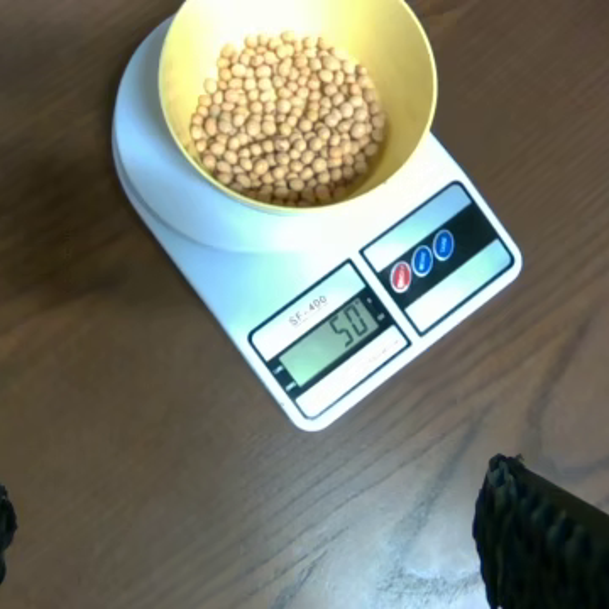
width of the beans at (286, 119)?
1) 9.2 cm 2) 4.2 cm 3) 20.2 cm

1

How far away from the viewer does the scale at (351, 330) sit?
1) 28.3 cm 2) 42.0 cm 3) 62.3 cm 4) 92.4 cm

1

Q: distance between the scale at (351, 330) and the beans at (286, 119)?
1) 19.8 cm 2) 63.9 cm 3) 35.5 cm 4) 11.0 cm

4

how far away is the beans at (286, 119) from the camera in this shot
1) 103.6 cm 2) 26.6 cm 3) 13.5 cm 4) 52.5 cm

2

